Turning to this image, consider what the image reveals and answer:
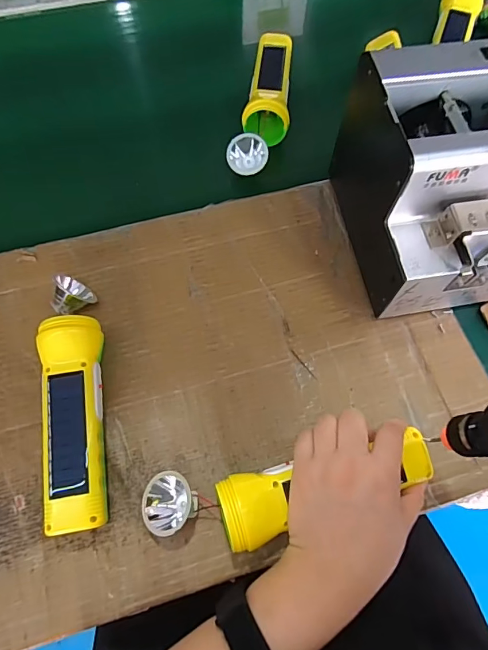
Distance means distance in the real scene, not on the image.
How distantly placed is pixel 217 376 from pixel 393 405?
0.158 m

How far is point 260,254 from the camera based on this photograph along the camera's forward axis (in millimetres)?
435

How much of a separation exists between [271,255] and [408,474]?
9.28 inches

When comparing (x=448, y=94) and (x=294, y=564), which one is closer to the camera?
(x=294, y=564)

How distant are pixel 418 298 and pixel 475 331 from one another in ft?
0.265

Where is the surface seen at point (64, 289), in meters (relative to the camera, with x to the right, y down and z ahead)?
(-0.160, -0.031, 0.381)

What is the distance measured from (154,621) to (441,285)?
16.36 inches

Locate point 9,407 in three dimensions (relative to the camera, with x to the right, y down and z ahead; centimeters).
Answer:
(-20.2, 7.1, 36.7)

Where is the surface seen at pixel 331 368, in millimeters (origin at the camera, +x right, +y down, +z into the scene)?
(80, 40, 390)

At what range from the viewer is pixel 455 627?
388mm

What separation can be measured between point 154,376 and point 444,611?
341mm

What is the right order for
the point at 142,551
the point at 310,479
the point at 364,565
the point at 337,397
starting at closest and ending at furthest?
1. the point at 364,565
2. the point at 310,479
3. the point at 142,551
4. the point at 337,397

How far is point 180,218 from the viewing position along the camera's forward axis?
453 millimetres

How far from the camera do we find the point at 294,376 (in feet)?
1.262

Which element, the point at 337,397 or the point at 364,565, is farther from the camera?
the point at 337,397

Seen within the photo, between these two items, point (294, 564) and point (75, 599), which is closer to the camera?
point (294, 564)

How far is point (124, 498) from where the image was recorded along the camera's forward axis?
1.121 feet

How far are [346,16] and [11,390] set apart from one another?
37.31 inches

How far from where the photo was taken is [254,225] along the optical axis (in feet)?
1.473

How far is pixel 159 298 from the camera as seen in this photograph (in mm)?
412

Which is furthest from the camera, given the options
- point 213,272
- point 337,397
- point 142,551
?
point 213,272

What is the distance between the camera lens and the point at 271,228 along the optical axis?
0.448 metres

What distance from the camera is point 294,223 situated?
1.478 feet
